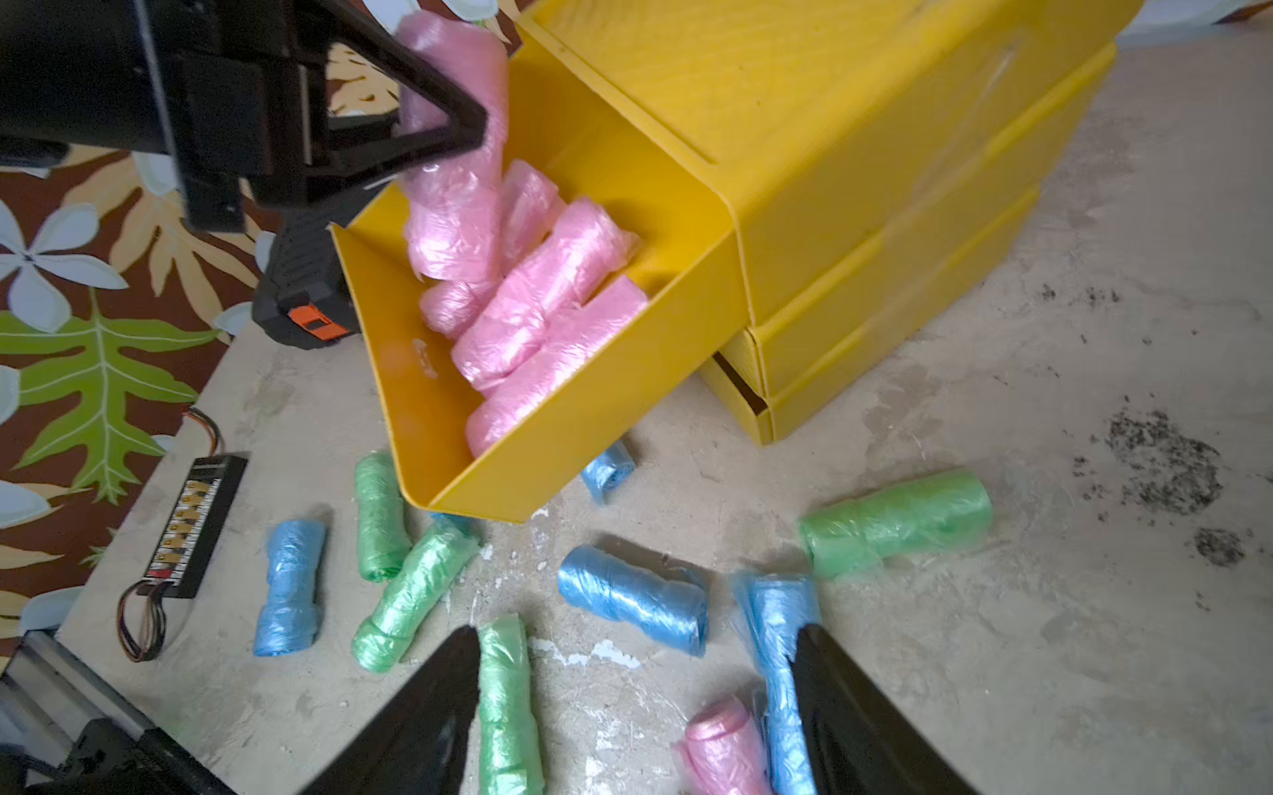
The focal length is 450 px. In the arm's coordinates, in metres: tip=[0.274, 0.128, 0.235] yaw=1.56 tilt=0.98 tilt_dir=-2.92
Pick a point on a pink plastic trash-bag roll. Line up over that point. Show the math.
Pink plastic trash-bag roll: pixel (594, 324)
Where the gripper would land: (749, 647)
Error right in the picture ≈ -0.033 m
Error up in the picture ≈ 0.114 m
Picture right, in the arm's axes = (cos(yaw), sin(yaw)) = (cos(1.56), sin(1.56)) = (0.011, 1.000)
Picture up, in the arm's axes = (-sin(yaw), cos(yaw)) = (-1.000, 0.011)
Move = error right * picture right + error up * picture up = -0.033 * (0.011, 1.000) + 0.114 * (-1.000, 0.011) = (-0.114, -0.032) m
Target = tip + move = (0.274, 0.128) + (-0.114, -0.032) = (0.160, 0.096) m
Length of the move = sqrt((-0.114)^2 + (-0.032)^2) = 0.118 m
Lined up already (within 0.02 m)? 0.118 >= 0.02, so no
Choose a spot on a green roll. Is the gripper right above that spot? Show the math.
Green roll: pixel (930, 515)
Where the gripper would land: (749, 647)
Error right in the picture ≈ 0.110 m
Error up in the picture ≈ 0.063 m
Picture right, in the arm's axes = (cos(yaw), sin(yaw)) = (cos(1.56), sin(1.56)) = (0.011, 1.000)
Picture up, in the arm's axes = (-sin(yaw), cos(yaw)) = (-1.000, 0.011)
Move = error right * picture right + error up * picture up = 0.110 * (0.011, 1.000) + 0.063 * (-1.000, 0.011) = (-0.062, 0.111) m
Target = tip + move = (0.274, 0.128) + (-0.062, 0.111) = (0.212, 0.239) m
Length of the move = sqrt((-0.062)^2 + 0.111^2) = 0.127 m
Lined up (within 0.02 m)? 0.127 >= 0.02, so no
